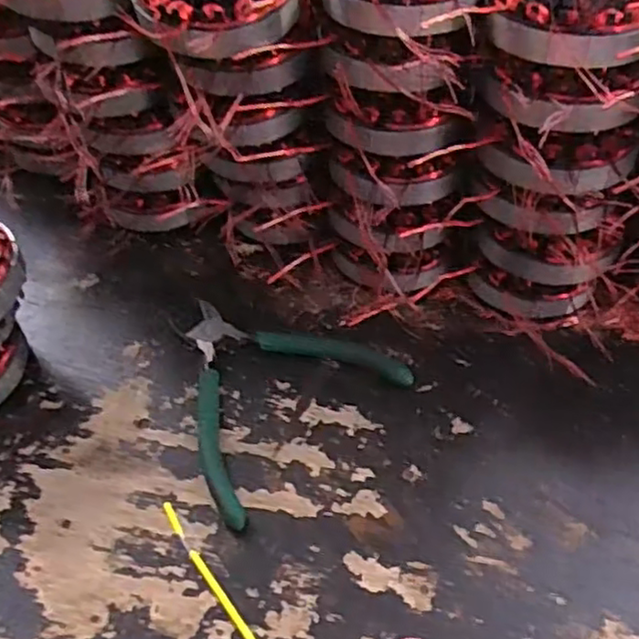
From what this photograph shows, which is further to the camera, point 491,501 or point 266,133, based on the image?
point 266,133

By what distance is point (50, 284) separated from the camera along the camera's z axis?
48.1 cm

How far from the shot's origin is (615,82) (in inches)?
13.17

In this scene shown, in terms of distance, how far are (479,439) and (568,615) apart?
0.10m

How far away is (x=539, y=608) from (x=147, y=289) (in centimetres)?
30.4

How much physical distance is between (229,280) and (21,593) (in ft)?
0.73

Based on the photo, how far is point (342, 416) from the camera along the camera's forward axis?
399 mm

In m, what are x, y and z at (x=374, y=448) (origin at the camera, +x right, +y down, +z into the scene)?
(0.031, 0.072, 0.385)

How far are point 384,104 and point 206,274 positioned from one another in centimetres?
17.4

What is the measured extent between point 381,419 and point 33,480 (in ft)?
0.64

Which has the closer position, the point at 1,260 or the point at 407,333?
the point at 1,260

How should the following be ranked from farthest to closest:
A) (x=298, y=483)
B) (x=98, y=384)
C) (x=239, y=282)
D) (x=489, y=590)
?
(x=239, y=282) > (x=98, y=384) > (x=298, y=483) > (x=489, y=590)

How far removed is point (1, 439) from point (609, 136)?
374 mm

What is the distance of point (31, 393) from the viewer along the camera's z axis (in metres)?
0.42

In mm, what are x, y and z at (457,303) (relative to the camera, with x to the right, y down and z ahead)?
(91, -11, 447)

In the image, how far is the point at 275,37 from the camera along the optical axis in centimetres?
35.8

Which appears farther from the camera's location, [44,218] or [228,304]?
[44,218]

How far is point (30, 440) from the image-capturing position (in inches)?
15.70

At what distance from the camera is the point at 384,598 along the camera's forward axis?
0.33 metres

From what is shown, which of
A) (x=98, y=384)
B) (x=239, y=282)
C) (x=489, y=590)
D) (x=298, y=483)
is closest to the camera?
(x=489, y=590)

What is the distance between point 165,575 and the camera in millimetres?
346

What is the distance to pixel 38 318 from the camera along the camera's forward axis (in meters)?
0.46

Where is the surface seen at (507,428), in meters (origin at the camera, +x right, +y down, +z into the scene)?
(0.108, 0.062, 0.388)
